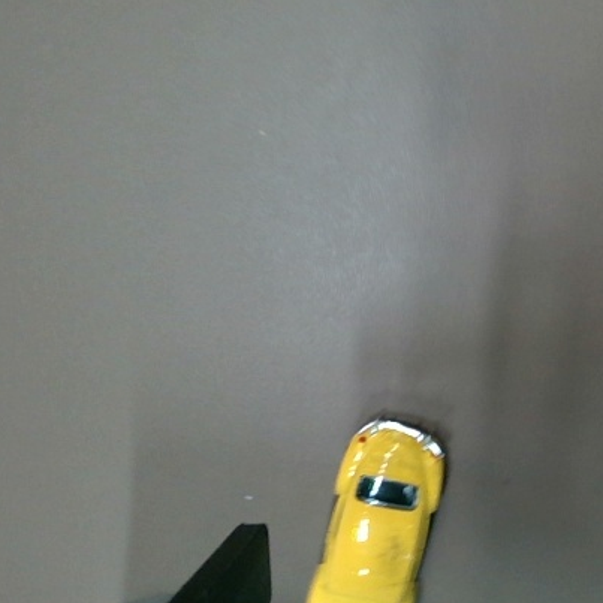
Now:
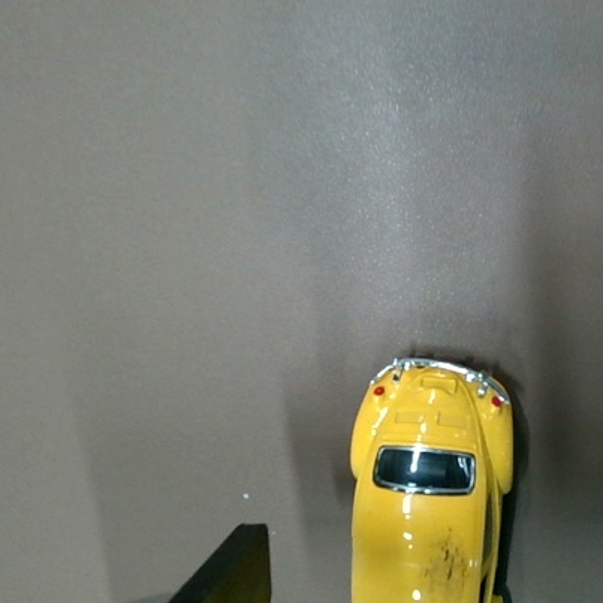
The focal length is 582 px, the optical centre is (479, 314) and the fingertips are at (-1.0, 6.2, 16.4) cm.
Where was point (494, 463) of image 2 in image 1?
[429, 493]
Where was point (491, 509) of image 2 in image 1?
[423, 521]
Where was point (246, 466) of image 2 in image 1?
[253, 476]
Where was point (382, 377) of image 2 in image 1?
[364, 431]
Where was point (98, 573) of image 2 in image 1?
[120, 557]
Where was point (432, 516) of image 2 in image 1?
[386, 523]
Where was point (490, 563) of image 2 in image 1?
[420, 553]
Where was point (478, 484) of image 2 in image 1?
[418, 505]
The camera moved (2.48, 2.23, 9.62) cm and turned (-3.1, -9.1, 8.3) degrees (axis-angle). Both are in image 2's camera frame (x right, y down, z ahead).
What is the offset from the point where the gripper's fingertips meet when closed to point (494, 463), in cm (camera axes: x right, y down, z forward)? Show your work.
Same point in image 1: (429, 493)
Lens distortion: small
Without the rotation = (429, 493) rotated by (3.1, 9.1, -8.3) degrees = (545, 458)
Parallax in x = 545 − 494 = 51 px
Pixels from centre = 545 − 479 = 66 px
Depth = (focal length × move right − pixels from centre × move ahead) ÷ parallax = (582 × 2.48 − 66 × 9.62) ÷ 51 = (1443.36 − 634.92) ÷ 51 = 808.44 ÷ 51 = 15.9 cm
Right of the camera = (x − centre x) × depth ÷ focal length = (494 − 479) × 15.9 ÷ 582 = 0.4 cm
Down from the camera = (y − centre y) × depth ÷ focal length = (463 − 314) × 15.9 ÷ 582 = 4.1 cm
Offset = (right, down, depth) − fingertips = (0.4, 4.1, 15.9) − (-1.0, 6.2, 16.4) = (1.4, -2.1, -0.5) cm
Between the fingers? no
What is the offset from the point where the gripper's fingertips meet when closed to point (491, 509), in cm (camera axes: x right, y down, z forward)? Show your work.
Same point in image 1: (423, 521)
Lens distortion: small
Without the rotation = (423, 521) rotated by (3.1, 9.1, -8.3) degrees = (543, 486)
Parallax in x = 543 − 491 = 52 px
Pixels from centre = 543 − 479 = 64 px
Depth = (focal length × move right − pixels from centre × move ahead) ÷ parallax = (582 × 2.48 − 64 × 9.62) ÷ 52 = (1443.36 − 615.68) ÷ 52 = 827.68 ÷ 52 = 15.9 cm
Right of the camera = (x − centre x) × depth ÷ focal length = (491 − 479) × 15.9 ÷ 582 = 0.3 cm
Down from the camera = (y − centre y) × depth ÷ focal length = (509 − 314) × 15.9 ÷ 582 = 5.3 cm
Offset = (right, down, depth) − fingertips = (0.3, 5.3, 15.9) − (-1.0, 6.2, 16.4) = (1.3, -0.9, -0.5) cm
Between the fingers? yes
